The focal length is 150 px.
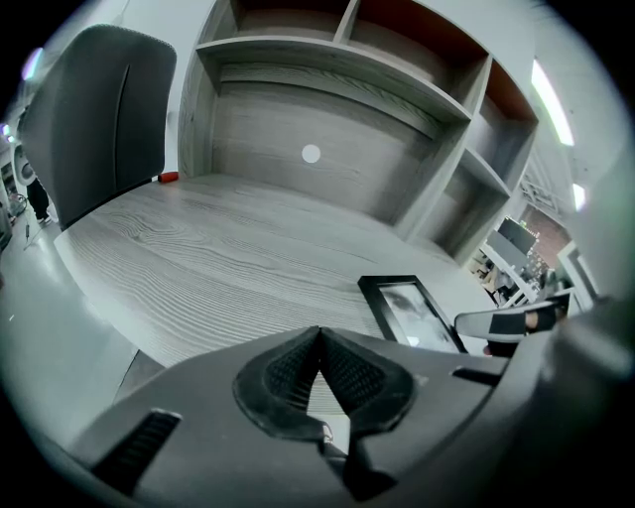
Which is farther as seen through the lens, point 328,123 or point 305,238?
point 328,123

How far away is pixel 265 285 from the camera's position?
14.5 cm

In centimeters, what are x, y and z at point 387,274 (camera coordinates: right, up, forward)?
(11.1, -3.3, 22.0)

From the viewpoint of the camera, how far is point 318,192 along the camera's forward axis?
425mm

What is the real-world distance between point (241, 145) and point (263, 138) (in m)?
0.071

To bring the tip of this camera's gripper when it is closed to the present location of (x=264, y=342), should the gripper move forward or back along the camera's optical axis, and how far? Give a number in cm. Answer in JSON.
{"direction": "back", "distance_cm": 3.2}

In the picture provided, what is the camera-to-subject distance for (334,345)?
86 millimetres

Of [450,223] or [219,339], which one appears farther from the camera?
[450,223]

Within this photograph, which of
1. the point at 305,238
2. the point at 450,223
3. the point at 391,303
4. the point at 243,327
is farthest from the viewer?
the point at 450,223

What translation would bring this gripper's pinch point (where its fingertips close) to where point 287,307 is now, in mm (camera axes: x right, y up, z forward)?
(-35, 3, 23)

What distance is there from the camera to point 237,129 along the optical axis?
32.1 cm

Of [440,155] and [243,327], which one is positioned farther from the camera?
[440,155]

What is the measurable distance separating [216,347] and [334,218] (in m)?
0.308

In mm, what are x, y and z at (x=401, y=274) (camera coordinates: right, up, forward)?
(145, -36, 233)

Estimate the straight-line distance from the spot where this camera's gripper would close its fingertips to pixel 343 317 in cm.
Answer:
3.9

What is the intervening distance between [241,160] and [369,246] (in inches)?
16.92

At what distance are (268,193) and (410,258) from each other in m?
0.362

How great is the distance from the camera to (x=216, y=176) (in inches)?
14.45

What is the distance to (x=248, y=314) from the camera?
0.383 ft

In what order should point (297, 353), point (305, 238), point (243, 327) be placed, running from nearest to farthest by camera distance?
point (297, 353)
point (243, 327)
point (305, 238)

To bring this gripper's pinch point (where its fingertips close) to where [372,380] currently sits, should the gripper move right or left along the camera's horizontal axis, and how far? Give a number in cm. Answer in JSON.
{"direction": "right", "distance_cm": 1.8}

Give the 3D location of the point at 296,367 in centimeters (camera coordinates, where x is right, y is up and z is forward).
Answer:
(-1.2, -6.7, 7.5)

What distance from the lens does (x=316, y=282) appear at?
0.550ft

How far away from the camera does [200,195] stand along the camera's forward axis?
25.1 cm

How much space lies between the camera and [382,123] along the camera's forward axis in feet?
0.958

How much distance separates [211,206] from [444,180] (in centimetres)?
47.2

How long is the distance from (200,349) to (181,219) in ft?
0.654
